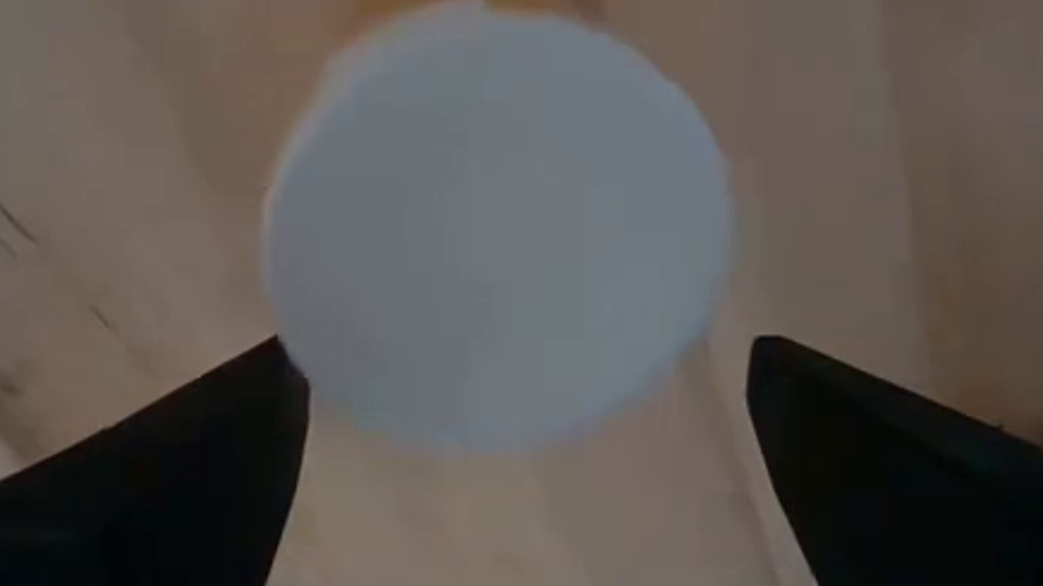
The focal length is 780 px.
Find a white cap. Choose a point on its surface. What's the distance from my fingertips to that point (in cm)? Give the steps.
Where the fingertips would meet: pixel (546, 377), depth ≈ 11.0 cm
White cap: pixel (498, 226), depth ≈ 7.6 cm
Forward = object depth - fingertip depth = 7.6 - 11.0 = -3.4 cm
Right of the fingertips ≈ -0.8 cm
Down from the fingertips ≈ -2.1 cm
Total distance = √(forward² + right² + down²) = √((-3.4)² + (-0.8)² + (-2.1)²) = 4.1 cm
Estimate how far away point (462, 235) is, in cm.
7.6
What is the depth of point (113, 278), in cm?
14.2
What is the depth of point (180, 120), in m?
0.13
